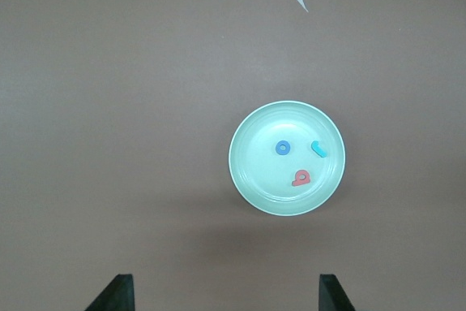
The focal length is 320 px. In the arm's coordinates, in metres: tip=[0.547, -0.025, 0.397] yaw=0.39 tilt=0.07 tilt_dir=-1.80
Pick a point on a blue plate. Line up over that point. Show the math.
Blue plate: pixel (287, 152)
Where the gripper would land: (250, 164)
Error right in the picture ≈ 0.065 m
Error up in the picture ≈ 0.021 m
Picture right, in the arm's axes = (cos(yaw), sin(yaw)) = (cos(0.39), sin(0.39)) = (0.925, 0.380)
Picture up, in the arm's axes = (-sin(yaw), cos(yaw)) = (-0.380, 0.925)
Move = error right × picture right + error up × picture up = 0.065 × (0.925, 0.380) + 0.021 × (-0.380, 0.925) = (0.052, 0.044) m
Goal = tip + move = (0.547, -0.025) + (0.052, 0.044) = (0.599, 0.019) m
Distance to move = √(0.052² + 0.044²) = 0.068 m
Lined up before the move (within 0.02 m)? 0.068 ≥ 0.02, so no
